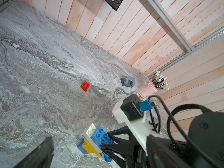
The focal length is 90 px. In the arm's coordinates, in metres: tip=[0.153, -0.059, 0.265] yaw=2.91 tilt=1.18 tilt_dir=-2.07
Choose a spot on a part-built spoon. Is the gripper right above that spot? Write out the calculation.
Part-built spoon: pixel (100, 135)
Spot straight below the gripper: (51, 152)
Error right in the picture ≈ 0.076 m
Error up in the picture ≈ 0.027 m
Picture right, in the arm's axes = (cos(yaw), sin(yaw)) = (cos(2.91), sin(2.91)) = (-0.973, 0.230)
Picture up, in the arm's axes = (-sin(yaw), cos(yaw)) = (-0.230, -0.973)
Move = error right · picture right + error up · picture up = 0.076 · (-0.973, 0.230) + 0.027 · (-0.230, -0.973) = (-0.080, -0.009) m
Target = tip + move = (0.153, -0.059) + (-0.080, -0.009) = (0.073, -0.068) m
Length of the move = √((-0.080)² + (-0.009)²) = 0.081 m
Lined up (within 0.02 m)? 0.081 ≥ 0.02, so no
